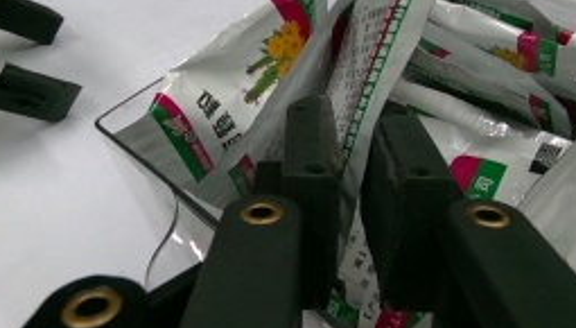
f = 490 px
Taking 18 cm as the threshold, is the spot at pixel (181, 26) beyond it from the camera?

Yes

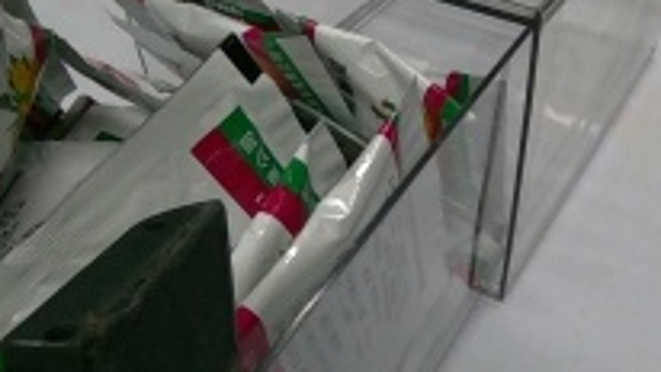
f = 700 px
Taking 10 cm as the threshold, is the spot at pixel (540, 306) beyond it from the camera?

Yes

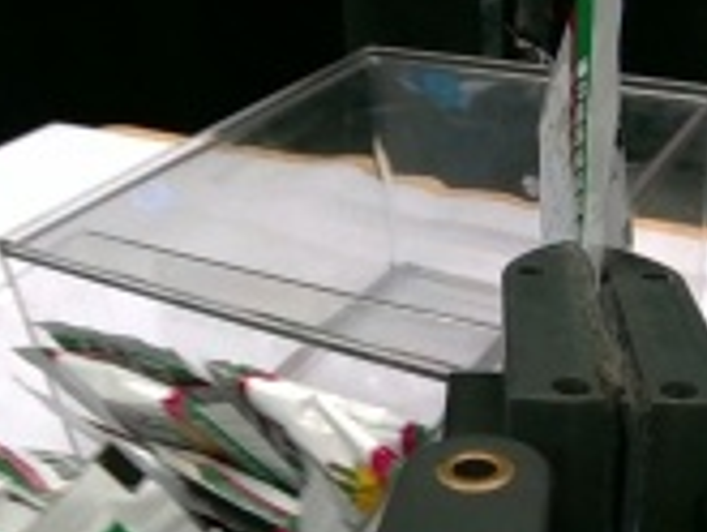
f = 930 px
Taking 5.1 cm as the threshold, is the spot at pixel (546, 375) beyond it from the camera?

Yes

